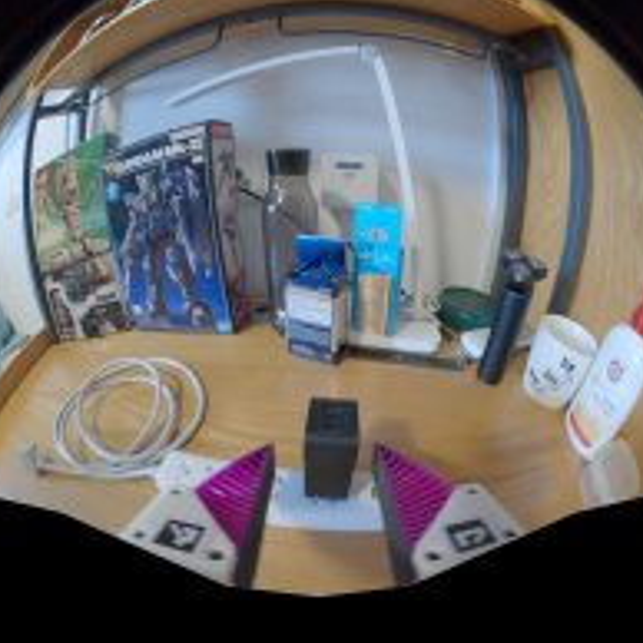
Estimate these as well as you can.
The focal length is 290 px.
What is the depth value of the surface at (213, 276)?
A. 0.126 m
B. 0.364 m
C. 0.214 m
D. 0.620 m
B
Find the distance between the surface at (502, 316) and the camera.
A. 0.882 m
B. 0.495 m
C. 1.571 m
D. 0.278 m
D
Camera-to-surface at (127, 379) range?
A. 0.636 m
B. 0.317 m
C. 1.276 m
B
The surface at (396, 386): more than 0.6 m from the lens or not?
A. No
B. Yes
A
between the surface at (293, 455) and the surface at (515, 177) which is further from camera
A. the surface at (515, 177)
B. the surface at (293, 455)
A
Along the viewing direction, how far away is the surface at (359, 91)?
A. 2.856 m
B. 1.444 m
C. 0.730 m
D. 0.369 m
D
